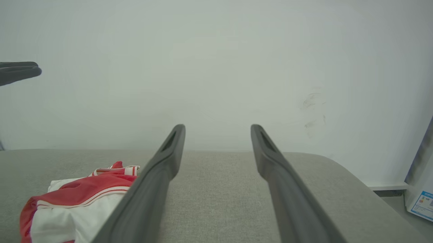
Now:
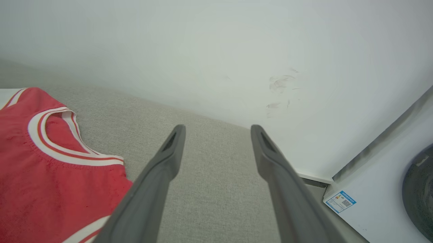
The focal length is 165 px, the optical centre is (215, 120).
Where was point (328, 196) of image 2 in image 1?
[411, 203]
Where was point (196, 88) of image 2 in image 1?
[234, 129]
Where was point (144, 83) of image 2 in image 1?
[189, 139]
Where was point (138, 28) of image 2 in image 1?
[177, 96]
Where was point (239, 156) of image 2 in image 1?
[303, 177]
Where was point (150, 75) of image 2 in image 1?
[193, 130]
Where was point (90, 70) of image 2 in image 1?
[144, 140]
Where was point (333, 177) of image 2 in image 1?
[405, 181]
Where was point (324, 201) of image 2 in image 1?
[409, 210]
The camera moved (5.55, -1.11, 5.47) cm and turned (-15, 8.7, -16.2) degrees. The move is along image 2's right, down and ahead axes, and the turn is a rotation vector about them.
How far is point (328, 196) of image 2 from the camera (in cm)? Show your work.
Same point in image 1: (411, 203)
Lens distortion: too large to triangulate
Depth ≈ 81.5 cm
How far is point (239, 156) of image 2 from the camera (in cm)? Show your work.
Same point in image 1: (303, 177)
Lens distortion: small
Without the rotation = (303, 177) rotated by (15, -8.7, 16.2) degrees = (258, 146)
Disparity in x = 258 − 239 = 19 px
Pixels from centre = 258 − 215 = 43 px
Depth = (focal length × move right − pixels from centre × move ahead) ÷ disparity = (165 × 5.55 − 43 × 5.47) ÷ 19 = (915.75 − 235.21) ÷ 19 = 680.54 ÷ 19 = 35.8 cm
